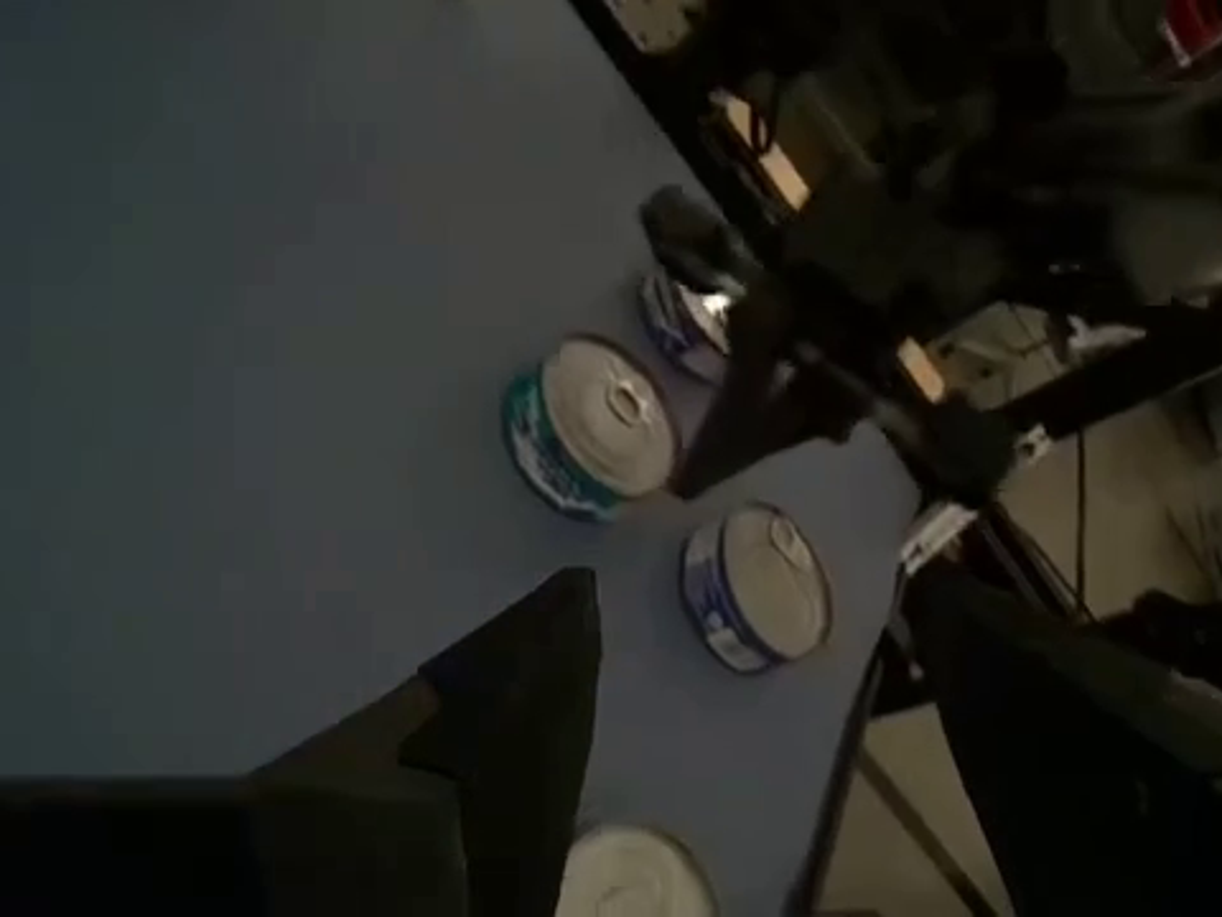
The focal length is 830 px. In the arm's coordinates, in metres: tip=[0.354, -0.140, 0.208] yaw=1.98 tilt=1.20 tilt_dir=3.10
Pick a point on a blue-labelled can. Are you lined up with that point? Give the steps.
Blue-labelled can: pixel (686, 317)
Spot straight below the gripper: (150, 850)
Offset right in the picture: about 0.166 m
Offset up in the picture: about 0.310 m
Picture right, in the arm's axes = (cos(yaw), sin(yaw)) = (cos(1.98), sin(1.98)) = (-0.398, 0.917)
Picture up, in the arm's axes = (-sin(yaw), cos(yaw)) = (-0.917, -0.398)
Move = offset right * picture right + offset up * picture up = 0.166 * (-0.398, 0.917) + 0.310 * (-0.917, -0.398) = (-0.350, 0.029) m
New position = tip + move = (0.354, -0.140) + (-0.350, 0.029) = (0.004, -0.111) m
Distance to move = sqrt((-0.350)^2 + 0.029^2) = 0.351 m
Lined up (within 0.02 m)? 0.351 >= 0.02, so no
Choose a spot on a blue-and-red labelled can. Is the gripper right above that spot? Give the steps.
Blue-and-red labelled can: pixel (752, 571)
Spot straight below the gripper: (150, 850)
Offset right in the picture: about 0.211 m
Offset up in the picture: about 0.158 m
Picture right, in the arm's axes = (cos(yaw), sin(yaw)) = (cos(1.98), sin(1.98)) = (-0.398, 0.917)
Picture up, in the arm's axes = (-sin(yaw), cos(yaw)) = (-0.917, -0.398)
Move = offset right * picture right + offset up * picture up = 0.211 * (-0.398, 0.917) + 0.158 * (-0.917, -0.398) = (-0.229, 0.131) m
New position = tip + move = (0.354, -0.140) + (-0.229, 0.131) = (0.125, -0.009) m
Distance to move = sqrt((-0.229)^2 + 0.131^2) = 0.264 m
Lined up (within 0.02 m)? 0.264 >= 0.02, so no
